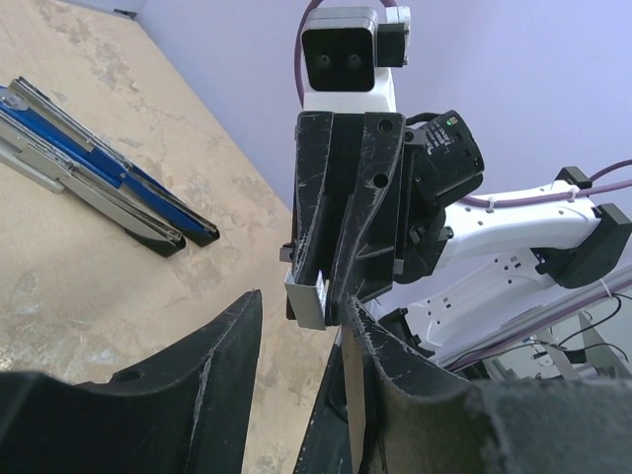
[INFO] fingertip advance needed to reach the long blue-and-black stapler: 248 mm.
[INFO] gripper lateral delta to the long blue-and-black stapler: Left 268 mm.
